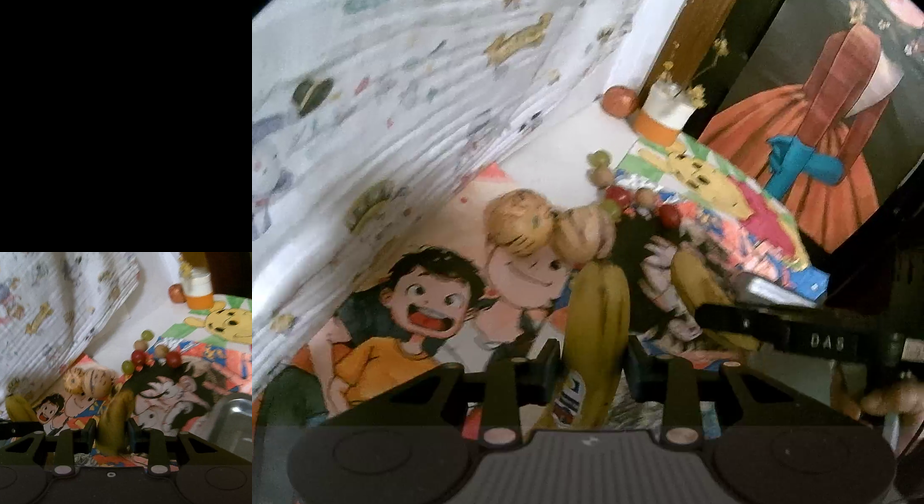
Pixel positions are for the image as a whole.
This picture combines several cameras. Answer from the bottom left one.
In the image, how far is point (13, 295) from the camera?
0.712ft

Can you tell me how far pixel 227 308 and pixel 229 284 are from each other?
0.784 ft

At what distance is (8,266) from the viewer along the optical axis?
18.5cm

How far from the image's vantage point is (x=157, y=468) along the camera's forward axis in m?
0.056

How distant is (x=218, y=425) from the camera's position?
173 mm

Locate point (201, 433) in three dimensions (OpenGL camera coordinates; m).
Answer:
(0.094, -0.067, -0.181)

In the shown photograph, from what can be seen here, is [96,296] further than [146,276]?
No

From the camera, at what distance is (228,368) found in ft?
0.720

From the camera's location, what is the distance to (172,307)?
0.439 m

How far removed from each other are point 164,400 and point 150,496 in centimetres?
20.2

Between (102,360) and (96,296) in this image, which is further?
(102,360)

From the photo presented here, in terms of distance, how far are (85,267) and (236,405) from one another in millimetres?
373

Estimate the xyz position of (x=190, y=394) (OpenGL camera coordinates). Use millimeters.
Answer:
(94, -23, -227)

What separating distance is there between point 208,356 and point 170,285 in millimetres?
299

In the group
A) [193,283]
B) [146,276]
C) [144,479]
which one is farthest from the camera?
[146,276]

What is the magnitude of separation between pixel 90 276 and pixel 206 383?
30.7cm

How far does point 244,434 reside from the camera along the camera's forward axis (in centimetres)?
15.0

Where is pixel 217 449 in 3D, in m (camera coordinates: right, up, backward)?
(0.045, -0.034, -0.065)

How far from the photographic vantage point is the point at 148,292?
42.9 centimetres

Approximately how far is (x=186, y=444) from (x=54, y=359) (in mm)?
316

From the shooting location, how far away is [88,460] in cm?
20.5

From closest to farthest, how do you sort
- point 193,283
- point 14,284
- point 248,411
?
1. point 248,411
2. point 14,284
3. point 193,283

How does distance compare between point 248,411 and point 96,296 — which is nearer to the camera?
point 248,411
